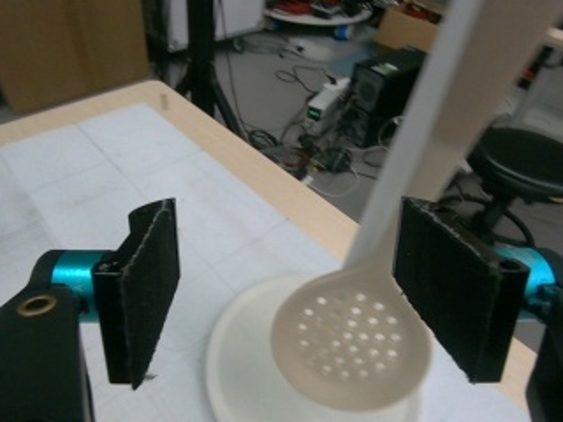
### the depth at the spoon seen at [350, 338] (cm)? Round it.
26 cm

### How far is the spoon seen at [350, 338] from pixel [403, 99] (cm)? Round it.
159 cm

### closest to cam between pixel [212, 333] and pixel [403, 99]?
pixel [212, 333]

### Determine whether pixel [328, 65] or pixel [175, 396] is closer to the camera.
pixel [175, 396]

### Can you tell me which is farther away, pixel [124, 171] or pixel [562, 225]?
pixel [562, 225]

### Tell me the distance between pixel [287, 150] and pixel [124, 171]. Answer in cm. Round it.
118 cm

